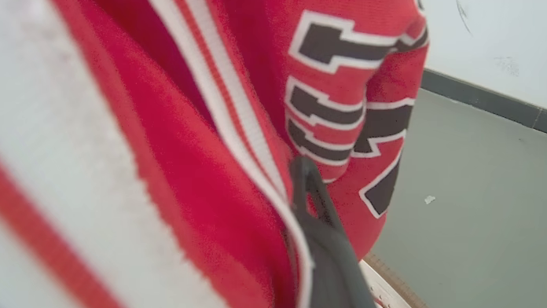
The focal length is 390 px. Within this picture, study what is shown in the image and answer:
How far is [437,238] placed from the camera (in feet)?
1.956

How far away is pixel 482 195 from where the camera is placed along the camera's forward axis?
63.8cm

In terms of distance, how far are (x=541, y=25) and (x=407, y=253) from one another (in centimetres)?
38.8

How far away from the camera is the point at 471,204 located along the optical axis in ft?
2.061

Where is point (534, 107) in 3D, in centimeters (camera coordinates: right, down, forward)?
(43.3, -7.8, 64.8)

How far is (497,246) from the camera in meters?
0.572

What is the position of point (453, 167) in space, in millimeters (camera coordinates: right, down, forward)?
(317, 24, 689)

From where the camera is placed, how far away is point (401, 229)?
61.8 cm

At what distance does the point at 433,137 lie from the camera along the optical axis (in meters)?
0.747

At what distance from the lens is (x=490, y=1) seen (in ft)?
1.982

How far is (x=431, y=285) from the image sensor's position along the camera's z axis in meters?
0.545

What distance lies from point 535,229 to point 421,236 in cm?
16.6

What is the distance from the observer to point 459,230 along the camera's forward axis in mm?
601

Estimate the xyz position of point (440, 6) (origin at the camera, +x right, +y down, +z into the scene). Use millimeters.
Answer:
(288, -255, 674)

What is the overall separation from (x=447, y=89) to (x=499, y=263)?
355 mm
